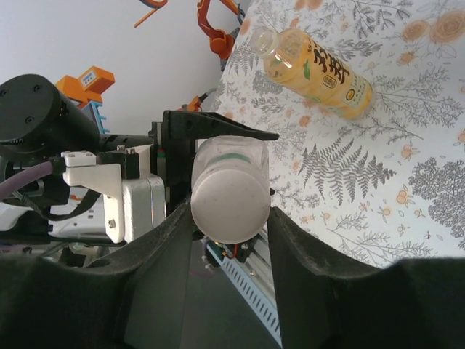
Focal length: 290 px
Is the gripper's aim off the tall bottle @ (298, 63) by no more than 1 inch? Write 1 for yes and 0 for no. 0
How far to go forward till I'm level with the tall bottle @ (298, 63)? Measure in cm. 21.4
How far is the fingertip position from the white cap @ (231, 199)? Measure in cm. 1.7
